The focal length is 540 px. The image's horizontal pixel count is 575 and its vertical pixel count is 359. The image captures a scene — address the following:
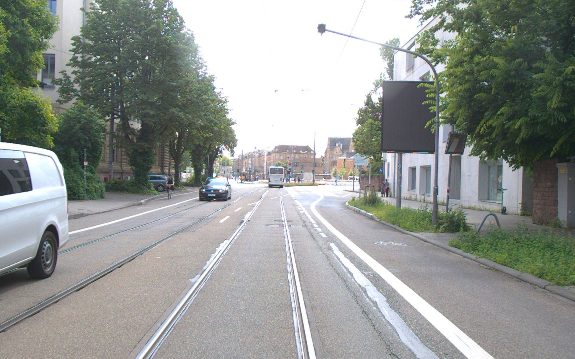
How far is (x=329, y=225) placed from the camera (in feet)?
62.9

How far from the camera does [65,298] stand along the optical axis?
677cm

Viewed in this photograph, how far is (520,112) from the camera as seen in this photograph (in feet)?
50.0

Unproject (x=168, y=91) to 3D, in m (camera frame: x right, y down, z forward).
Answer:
(-8.98, -6.27, 40.80)

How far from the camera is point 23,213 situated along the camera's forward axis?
7.09 metres

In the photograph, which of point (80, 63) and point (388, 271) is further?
point (80, 63)

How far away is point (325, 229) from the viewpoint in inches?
686

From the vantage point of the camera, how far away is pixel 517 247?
35.5 feet

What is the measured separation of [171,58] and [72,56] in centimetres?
929

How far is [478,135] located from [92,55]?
3811cm

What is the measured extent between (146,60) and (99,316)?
118ft

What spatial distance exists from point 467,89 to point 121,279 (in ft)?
43.2

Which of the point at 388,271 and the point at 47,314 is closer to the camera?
the point at 47,314

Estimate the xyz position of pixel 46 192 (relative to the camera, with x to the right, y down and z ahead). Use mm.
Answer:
(-3540, 179, 7993)

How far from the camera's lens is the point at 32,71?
19.9m

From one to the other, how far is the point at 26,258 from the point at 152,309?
7.05ft

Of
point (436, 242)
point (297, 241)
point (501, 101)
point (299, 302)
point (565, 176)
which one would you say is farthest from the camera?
point (565, 176)

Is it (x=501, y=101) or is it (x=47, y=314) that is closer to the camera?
(x=47, y=314)

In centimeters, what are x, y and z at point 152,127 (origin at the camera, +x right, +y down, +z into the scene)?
(-1073, -399, 4338)

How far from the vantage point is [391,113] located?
81.2ft

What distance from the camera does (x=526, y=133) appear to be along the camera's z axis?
58.2 feet

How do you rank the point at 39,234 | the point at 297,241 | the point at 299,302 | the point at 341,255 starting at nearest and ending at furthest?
the point at 299,302 < the point at 39,234 < the point at 341,255 < the point at 297,241

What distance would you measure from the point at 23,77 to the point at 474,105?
1581 cm
